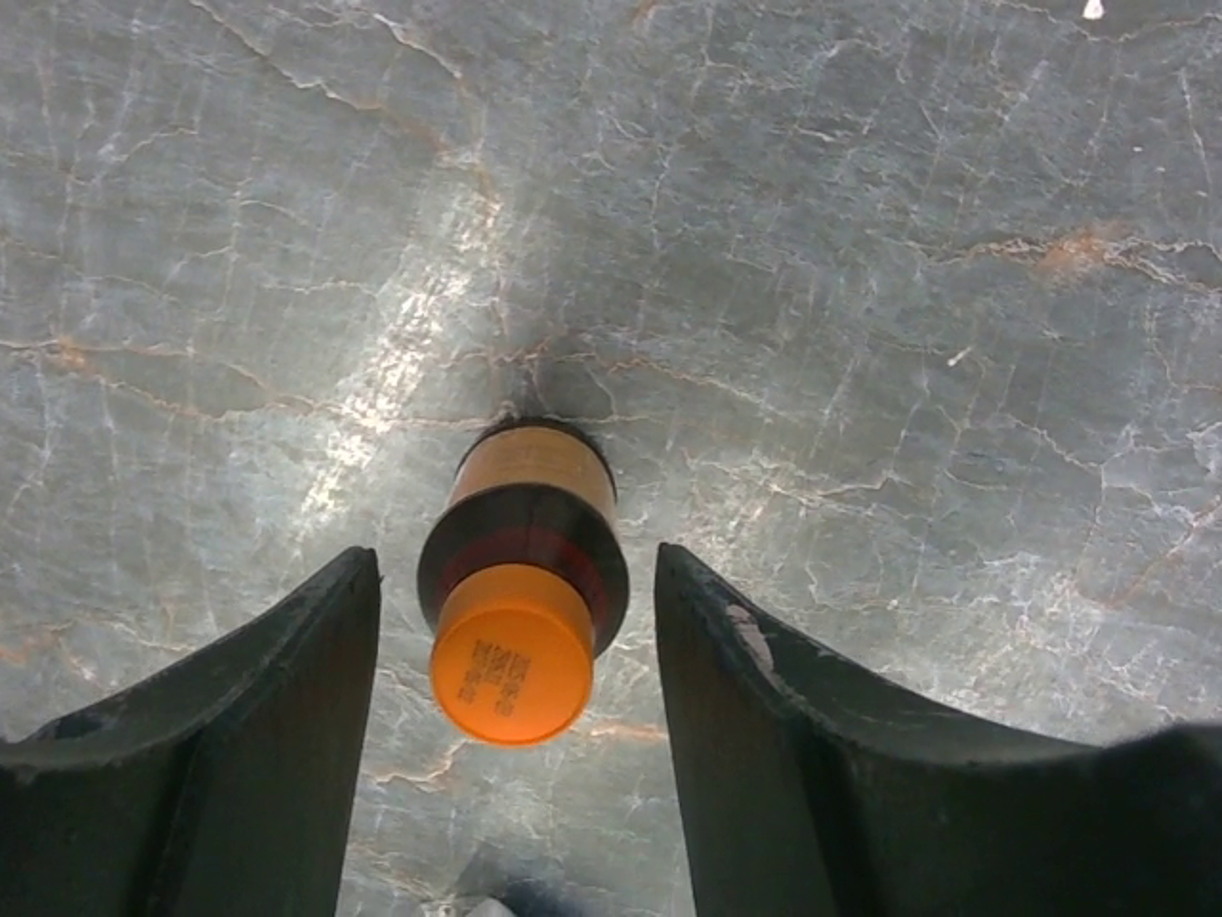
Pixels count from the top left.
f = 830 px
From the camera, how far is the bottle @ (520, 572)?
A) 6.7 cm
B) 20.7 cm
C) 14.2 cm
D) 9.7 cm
C) 14.2 cm
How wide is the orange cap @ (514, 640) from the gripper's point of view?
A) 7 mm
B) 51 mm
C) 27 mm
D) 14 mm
C) 27 mm
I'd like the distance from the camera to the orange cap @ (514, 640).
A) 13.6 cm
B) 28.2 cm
A) 13.6 cm
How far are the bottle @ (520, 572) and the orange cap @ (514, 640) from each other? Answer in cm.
1.2 cm
